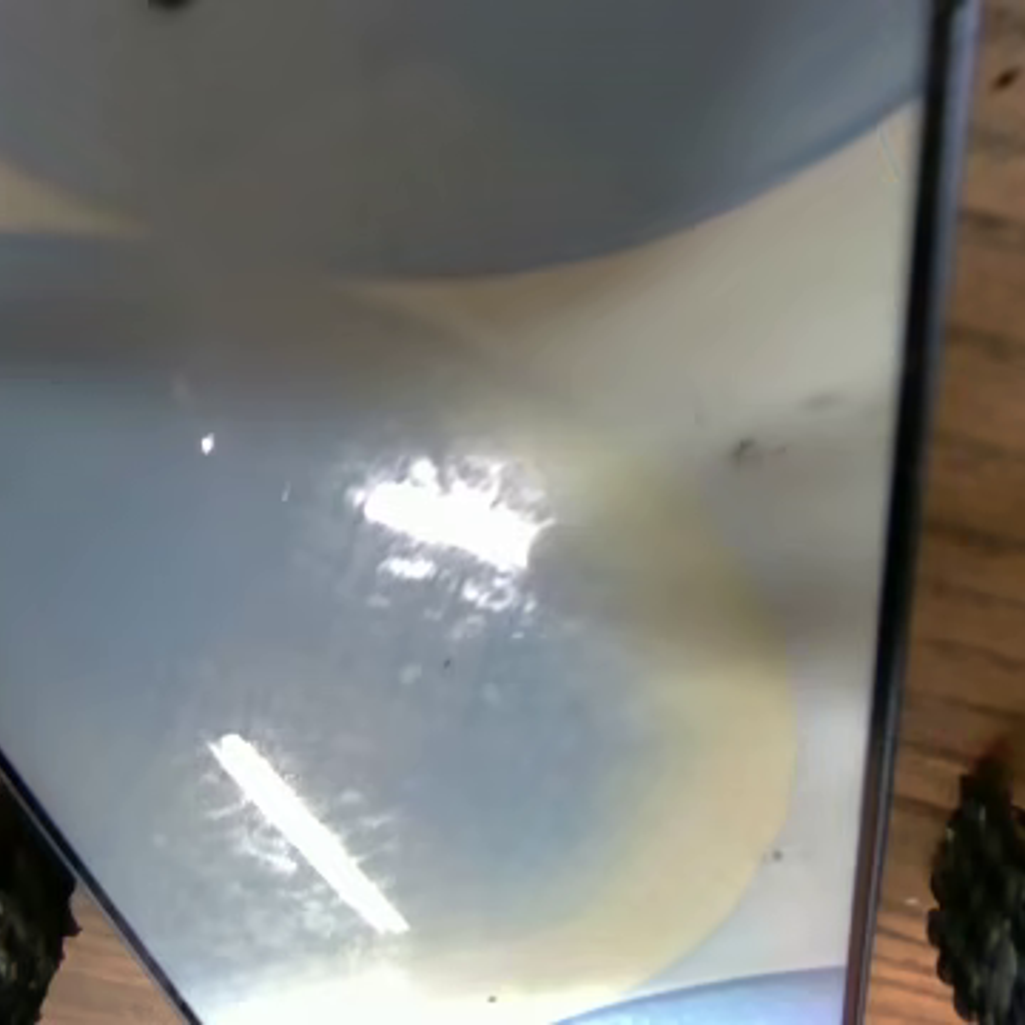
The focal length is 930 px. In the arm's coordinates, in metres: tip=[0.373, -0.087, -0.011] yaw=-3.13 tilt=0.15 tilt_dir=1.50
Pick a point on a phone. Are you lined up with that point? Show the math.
Phone: pixel (314, 351)
Where the gripper would land: (505, 841)
Error right in the picture ≈ -0.013 m
Error up in the picture ≈ 0.054 m
Picture right, in the arm's axes = (cos(yaw), sin(yaw)) = (cos(-3.13), sin(-3.13)) = (-1.000, -0.012)
Picture up, in the arm's axes = (-sin(yaw), cos(yaw)) = (0.012, -1.000)
Move = error right · picture right + error up · picture up = -0.013 · (-1.000, -0.012) + 0.054 · (0.012, -1.000) = (0.014, -0.054) m
New position = tip + move = (0.373, -0.087) + (0.014, -0.054) = (0.387, -0.141) m
Distance to move = √(0.014² + (-0.054)²) = 0.056 m
Lined up (within 0.02 m)? 0.056 ≥ 0.02, so no
